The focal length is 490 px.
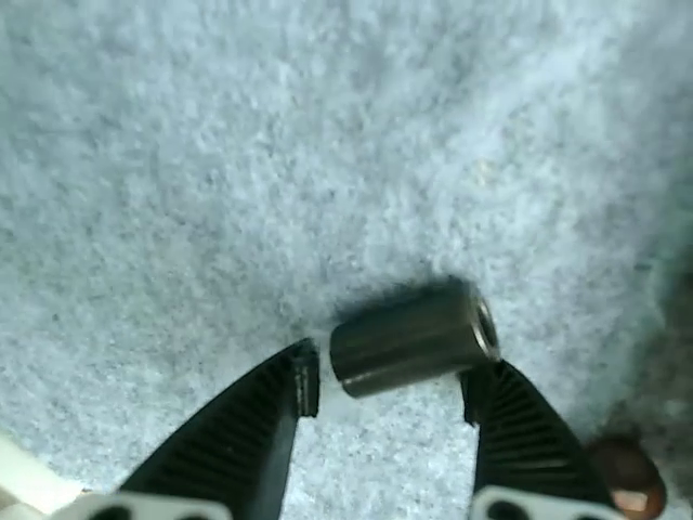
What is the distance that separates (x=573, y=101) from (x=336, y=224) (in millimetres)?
48

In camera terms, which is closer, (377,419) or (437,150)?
(437,150)

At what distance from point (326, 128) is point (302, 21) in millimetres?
18

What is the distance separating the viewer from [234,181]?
0.325ft

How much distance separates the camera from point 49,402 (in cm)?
15.4

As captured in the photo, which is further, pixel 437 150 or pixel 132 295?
pixel 132 295

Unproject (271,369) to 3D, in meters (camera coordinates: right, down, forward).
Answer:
(-0.019, 0.024, 0.109)

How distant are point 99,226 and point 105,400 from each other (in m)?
0.06

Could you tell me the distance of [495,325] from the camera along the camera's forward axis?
0.10 metres

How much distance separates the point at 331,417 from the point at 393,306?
0.137 ft

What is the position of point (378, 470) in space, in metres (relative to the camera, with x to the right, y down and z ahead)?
(0.006, 0.059, 0.138)

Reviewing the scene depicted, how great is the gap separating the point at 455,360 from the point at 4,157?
4.23 inches

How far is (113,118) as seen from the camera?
9.7cm

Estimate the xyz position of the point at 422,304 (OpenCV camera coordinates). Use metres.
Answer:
(0.014, 0.009, 0.103)

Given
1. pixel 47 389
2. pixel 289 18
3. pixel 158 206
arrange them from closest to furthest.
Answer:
pixel 289 18, pixel 158 206, pixel 47 389

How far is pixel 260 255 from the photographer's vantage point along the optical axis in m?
0.11

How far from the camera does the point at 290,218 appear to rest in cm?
10.1

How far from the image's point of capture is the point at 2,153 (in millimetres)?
107

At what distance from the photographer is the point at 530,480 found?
3.24 inches

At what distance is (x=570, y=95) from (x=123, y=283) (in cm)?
10.5

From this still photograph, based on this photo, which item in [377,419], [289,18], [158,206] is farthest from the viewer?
[377,419]

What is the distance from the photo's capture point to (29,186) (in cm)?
11.0

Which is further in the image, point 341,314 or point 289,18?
point 341,314
